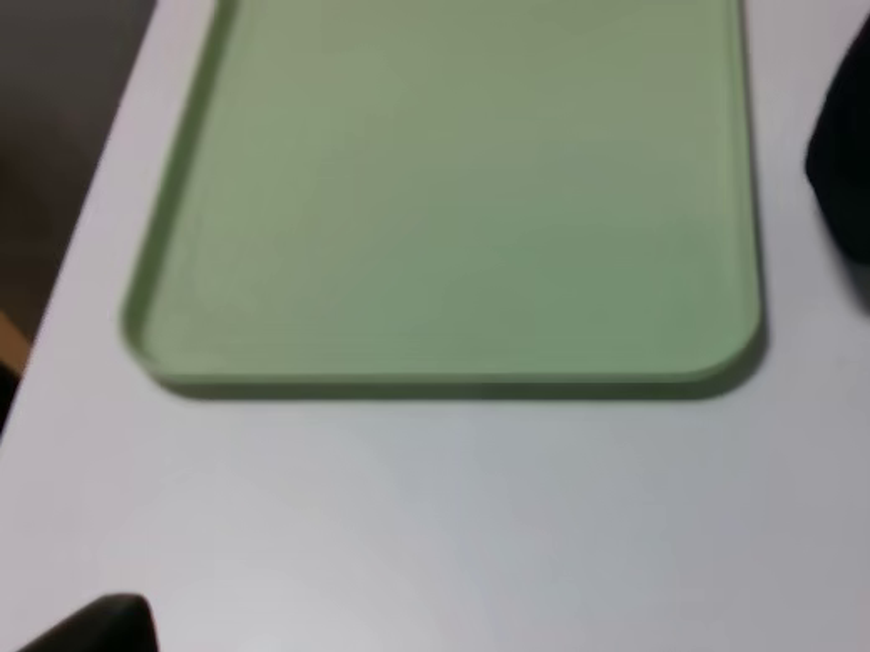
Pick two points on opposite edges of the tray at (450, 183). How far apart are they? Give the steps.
True size ~ 26.8 cm
Opposite edges: (158, 198), (753, 198)
Apparent size = 753 - 158 = 595 px
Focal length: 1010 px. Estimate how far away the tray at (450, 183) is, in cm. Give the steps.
Depth = focal length * true size / apparent size = 1010 * 26.8 / 595 = 45.5 cm
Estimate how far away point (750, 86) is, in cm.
49.2
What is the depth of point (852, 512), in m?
0.375
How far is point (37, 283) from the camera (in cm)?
110.3
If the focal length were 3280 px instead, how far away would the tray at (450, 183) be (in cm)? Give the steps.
Depth = focal length * true size / apparent size = 3280 * 26.8 / 595 = 147.7 cm
